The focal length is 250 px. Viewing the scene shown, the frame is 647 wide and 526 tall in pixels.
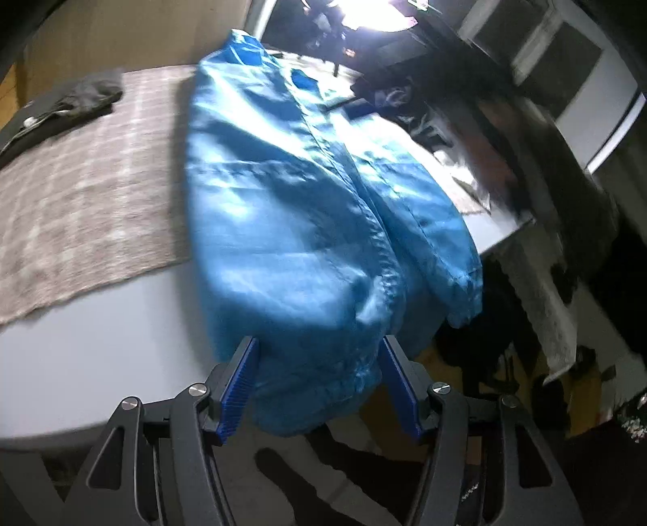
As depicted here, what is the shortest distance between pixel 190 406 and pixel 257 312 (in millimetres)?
54

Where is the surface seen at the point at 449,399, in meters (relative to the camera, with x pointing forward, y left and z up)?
(0.063, -0.040, -0.039)

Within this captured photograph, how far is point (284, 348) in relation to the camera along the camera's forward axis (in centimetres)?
11.1

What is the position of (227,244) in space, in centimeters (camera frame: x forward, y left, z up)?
(12.1, 4.9, 1.5)

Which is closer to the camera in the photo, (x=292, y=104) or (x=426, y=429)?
(x=426, y=429)

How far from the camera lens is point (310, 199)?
0.153 metres

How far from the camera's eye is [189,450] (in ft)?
0.146

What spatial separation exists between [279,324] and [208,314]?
0.036 m

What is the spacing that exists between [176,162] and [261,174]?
8.8 cm

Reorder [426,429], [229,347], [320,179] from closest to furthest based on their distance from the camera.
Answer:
[426,429]
[229,347]
[320,179]

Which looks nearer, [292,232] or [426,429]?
[426,429]

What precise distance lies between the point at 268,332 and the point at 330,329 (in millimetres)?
29

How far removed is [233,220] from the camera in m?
0.128

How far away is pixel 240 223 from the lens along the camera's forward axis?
12.9 cm

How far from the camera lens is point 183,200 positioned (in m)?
0.155

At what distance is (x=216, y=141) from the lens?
0.505 ft

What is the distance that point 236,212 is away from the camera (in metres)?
0.131

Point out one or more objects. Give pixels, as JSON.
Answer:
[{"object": "beige checked cloth", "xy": [81, 202]}, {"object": "strong white glare", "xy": [364, 12]}]
